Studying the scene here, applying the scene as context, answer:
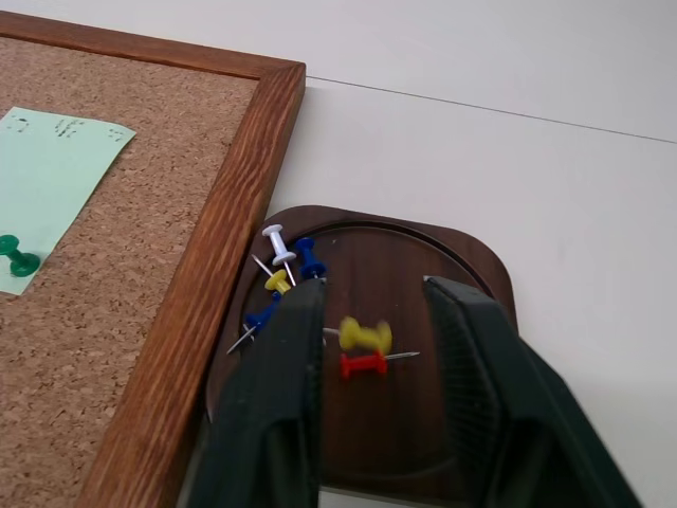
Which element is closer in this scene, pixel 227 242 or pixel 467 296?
pixel 467 296

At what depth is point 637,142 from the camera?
219mm

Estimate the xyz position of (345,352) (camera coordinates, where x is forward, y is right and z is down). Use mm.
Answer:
(124, 4, 29)

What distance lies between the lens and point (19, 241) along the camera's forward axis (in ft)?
0.391

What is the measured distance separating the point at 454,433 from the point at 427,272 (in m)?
0.072

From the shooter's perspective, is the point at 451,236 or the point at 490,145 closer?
the point at 451,236

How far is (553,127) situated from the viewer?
21.8cm

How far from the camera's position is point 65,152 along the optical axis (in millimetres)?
152

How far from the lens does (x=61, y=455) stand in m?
0.098

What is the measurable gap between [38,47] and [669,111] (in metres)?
0.334

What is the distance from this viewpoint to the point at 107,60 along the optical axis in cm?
18.7

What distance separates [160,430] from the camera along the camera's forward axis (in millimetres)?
101

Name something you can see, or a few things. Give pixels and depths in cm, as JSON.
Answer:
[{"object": "tray", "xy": [465, 265], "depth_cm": 14.6}]

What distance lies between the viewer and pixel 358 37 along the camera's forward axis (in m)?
0.246

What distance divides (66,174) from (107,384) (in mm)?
82

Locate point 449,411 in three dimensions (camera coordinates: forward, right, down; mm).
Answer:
(82, 23, 31)

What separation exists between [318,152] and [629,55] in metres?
0.240

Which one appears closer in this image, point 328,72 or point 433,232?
point 433,232
